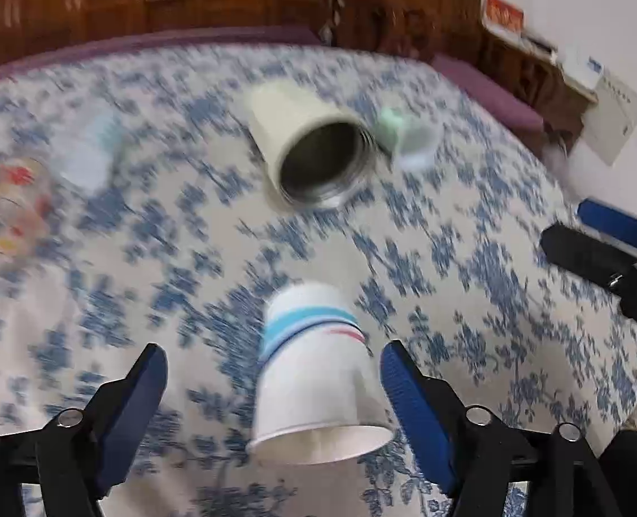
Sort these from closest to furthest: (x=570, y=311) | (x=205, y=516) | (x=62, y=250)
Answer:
(x=205, y=516), (x=62, y=250), (x=570, y=311)

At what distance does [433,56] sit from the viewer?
0.810 meters

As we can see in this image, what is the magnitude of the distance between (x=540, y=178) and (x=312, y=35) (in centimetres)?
96.6

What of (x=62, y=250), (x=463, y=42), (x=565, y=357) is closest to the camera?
(x=62, y=250)

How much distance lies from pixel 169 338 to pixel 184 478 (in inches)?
3.55

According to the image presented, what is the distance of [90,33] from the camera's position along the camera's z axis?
833 mm

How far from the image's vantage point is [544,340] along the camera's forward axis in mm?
268

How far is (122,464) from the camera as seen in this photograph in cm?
6.6

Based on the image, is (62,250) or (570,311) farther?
(570,311)

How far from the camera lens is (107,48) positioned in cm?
80.9

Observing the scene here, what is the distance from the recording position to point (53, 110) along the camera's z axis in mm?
349

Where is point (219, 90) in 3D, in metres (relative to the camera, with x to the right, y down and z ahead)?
(-0.134, -0.239, 0.435)

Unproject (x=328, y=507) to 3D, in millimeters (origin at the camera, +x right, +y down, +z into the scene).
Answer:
(10, 140, 159)

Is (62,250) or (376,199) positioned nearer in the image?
(62,250)

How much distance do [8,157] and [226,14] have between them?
3.416 ft

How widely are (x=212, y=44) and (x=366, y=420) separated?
1.100m

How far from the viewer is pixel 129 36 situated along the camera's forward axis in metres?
0.896

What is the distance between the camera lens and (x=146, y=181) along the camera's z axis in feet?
0.953

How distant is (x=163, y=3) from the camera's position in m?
0.882

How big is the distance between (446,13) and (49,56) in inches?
64.25

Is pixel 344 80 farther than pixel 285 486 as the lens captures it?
Yes

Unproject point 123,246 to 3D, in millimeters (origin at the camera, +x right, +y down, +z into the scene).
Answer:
(-150, -9, 239)

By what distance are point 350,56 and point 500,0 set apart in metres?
1.370
